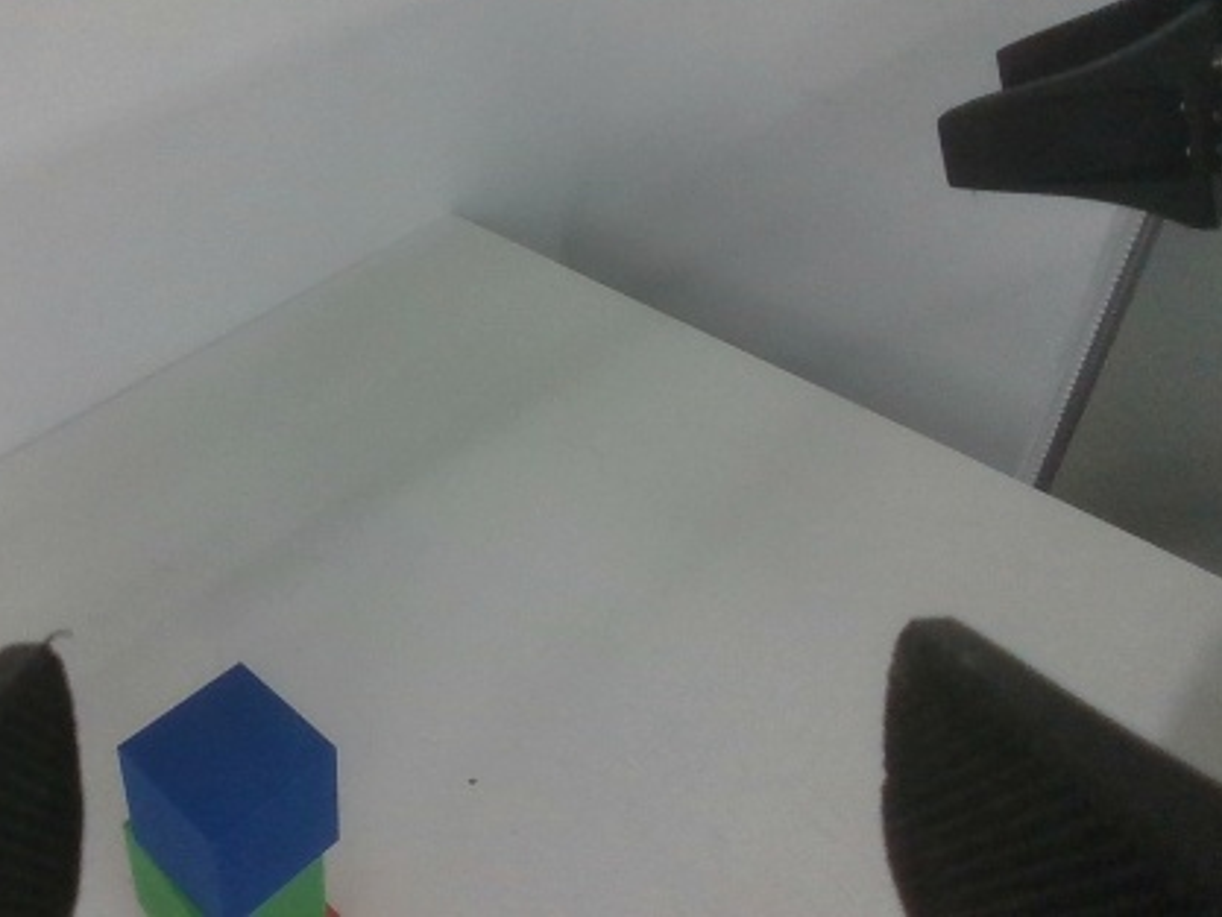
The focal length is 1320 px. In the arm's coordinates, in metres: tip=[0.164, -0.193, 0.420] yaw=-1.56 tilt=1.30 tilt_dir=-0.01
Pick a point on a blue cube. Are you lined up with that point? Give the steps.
Blue cube: pixel (232, 777)
Going straight down, the gripper lands: below the image
Error right in the image ≈ -0.062 m
Error up in the image ≈ 0.186 m
Image right, in the arm's axes = (cos(yaw), sin(yaw)) = (cos(-1.56), sin(-1.56)) = (0.011, -1.000)
Image up, in the arm's axes = (-sin(yaw), cos(yaw)) = (1.000, 0.011)
Move = error right × image right + error up × image up = -0.062 × (0.011, -1.000) + 0.186 × (1.000, 0.011) = (0.185, 0.064) m
Target = tip + move = (0.164, -0.193) + (0.185, 0.064) = (0.349, -0.129) m
Length of the move = √(0.185² + 0.064²) = 0.196 m
Lined up (within 0.02 m)? 0.196 ≥ 0.02, so no
